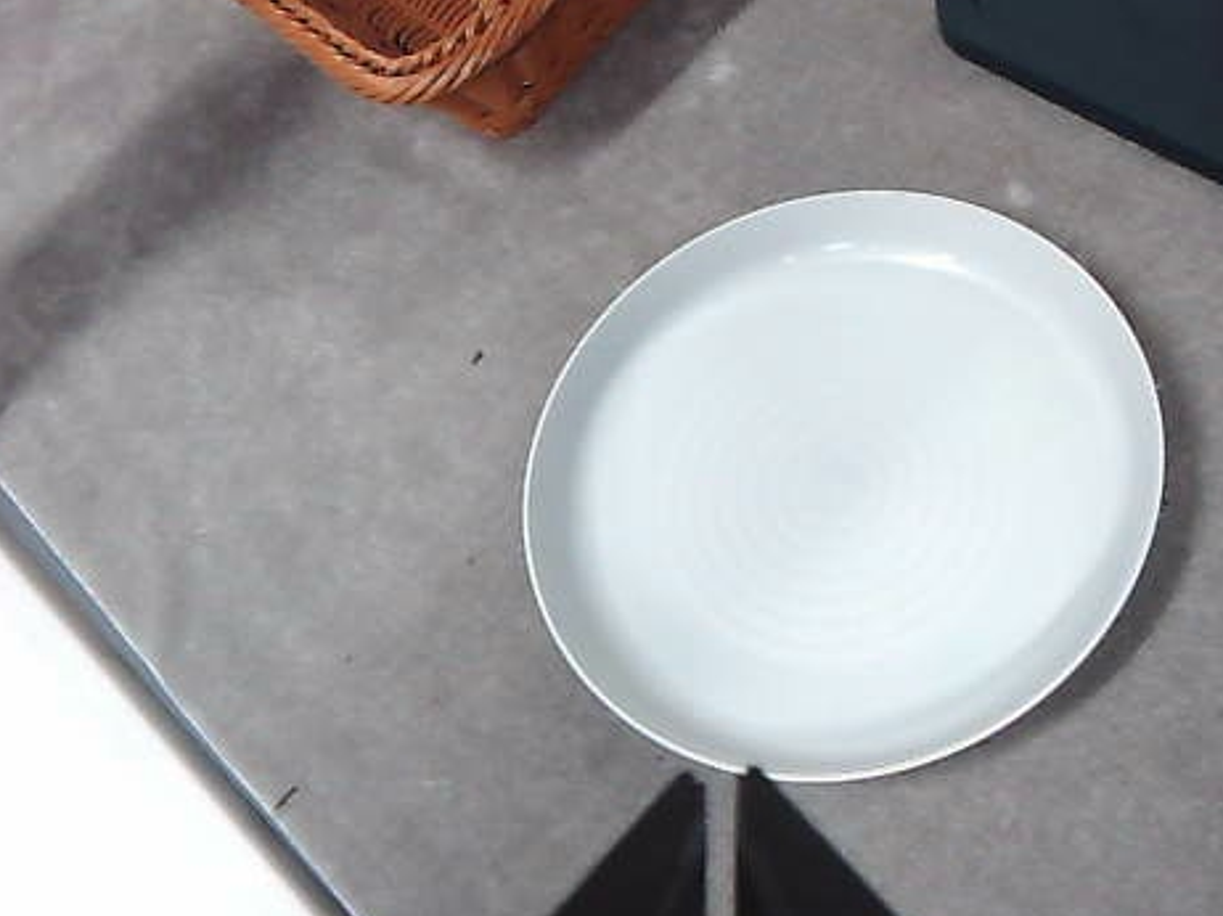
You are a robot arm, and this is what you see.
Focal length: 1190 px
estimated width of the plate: 18.4 cm
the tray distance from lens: 37.9 cm
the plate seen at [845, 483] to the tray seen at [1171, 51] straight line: 17.4 cm
